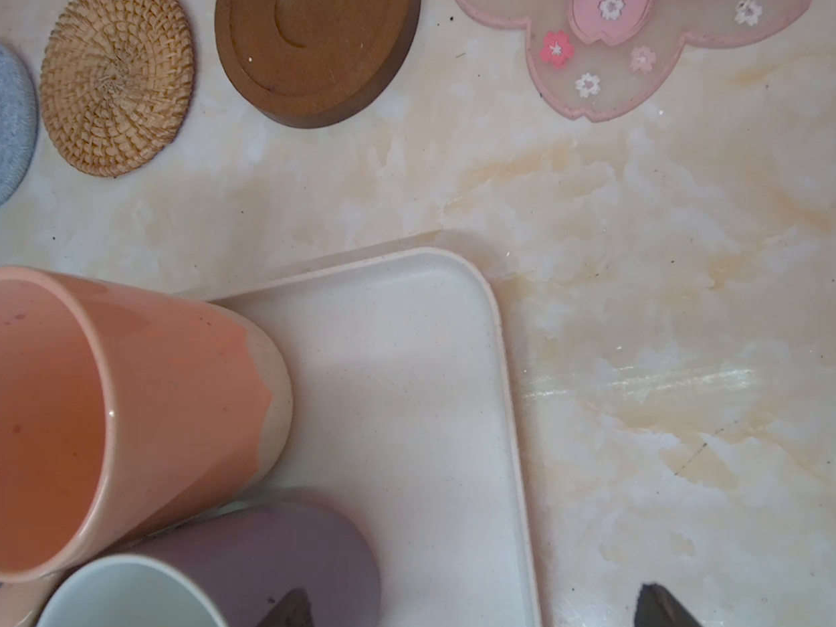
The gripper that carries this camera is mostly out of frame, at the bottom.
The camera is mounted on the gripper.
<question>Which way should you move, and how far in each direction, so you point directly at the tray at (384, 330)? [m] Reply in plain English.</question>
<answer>The planar move that aligns the end effector with the tray is 0.040 m left and 0.008 m up.</answer>
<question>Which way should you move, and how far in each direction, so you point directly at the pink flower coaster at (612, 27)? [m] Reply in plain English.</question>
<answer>The planar move that aligns the end effector with the pink flower coaster at (612, 27) is 0.059 m right and 0.122 m up.</answer>
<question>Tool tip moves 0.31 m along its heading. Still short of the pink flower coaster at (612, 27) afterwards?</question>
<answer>no</answer>
